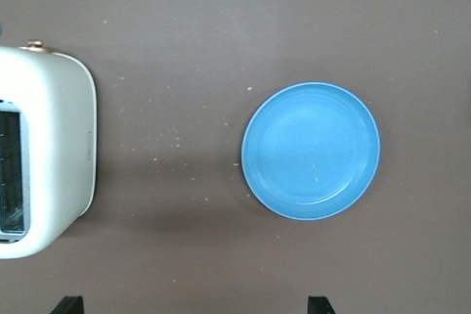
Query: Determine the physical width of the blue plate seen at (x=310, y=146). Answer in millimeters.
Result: 199 mm
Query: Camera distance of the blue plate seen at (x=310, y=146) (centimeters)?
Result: 55.1 cm
